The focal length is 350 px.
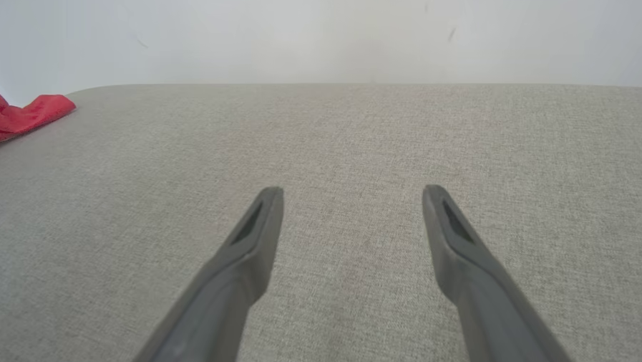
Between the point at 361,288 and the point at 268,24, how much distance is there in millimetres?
462

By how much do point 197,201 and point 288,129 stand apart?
9.0 centimetres

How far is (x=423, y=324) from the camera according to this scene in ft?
0.466

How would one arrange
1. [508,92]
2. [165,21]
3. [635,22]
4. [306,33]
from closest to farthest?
1. [508,92]
2. [635,22]
3. [306,33]
4. [165,21]

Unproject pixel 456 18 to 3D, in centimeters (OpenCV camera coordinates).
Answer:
(16.3, -19.7, 39.9)

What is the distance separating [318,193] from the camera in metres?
0.216

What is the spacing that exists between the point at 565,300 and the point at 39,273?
28.0 cm

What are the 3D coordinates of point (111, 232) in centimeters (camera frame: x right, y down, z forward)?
(-13.0, 3.2, 23.7)

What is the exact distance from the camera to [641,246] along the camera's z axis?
0.455ft

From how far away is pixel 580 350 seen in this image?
0.119m

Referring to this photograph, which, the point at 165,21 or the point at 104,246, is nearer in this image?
the point at 104,246

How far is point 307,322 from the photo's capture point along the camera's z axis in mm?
157

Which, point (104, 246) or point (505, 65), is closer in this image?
point (104, 246)

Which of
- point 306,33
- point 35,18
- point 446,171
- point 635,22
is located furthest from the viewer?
point 35,18

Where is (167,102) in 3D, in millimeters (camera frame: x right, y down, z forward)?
(-168, -88, 406)

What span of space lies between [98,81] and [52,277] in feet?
2.245

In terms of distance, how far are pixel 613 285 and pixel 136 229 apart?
0.835 ft

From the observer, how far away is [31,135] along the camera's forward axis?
0.425 meters

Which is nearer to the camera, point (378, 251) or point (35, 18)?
point (378, 251)

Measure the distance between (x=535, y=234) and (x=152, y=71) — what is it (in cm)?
71.1

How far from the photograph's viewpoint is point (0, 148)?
42.1cm

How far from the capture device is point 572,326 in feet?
0.409

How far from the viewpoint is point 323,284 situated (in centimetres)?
16.8
